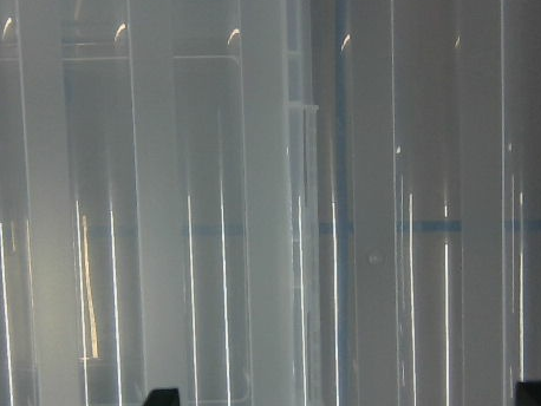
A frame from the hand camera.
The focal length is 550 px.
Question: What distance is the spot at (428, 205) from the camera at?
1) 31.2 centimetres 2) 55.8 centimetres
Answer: 1)

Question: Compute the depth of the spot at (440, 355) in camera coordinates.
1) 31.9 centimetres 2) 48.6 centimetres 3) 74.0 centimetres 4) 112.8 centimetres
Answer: 1)

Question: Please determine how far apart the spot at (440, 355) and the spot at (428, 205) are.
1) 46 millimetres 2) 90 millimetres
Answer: 2)

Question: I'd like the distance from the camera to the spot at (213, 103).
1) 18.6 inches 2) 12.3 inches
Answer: 2)

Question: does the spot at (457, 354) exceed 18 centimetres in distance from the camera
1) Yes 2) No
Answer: 1)

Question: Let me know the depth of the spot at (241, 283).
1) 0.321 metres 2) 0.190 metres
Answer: 1)

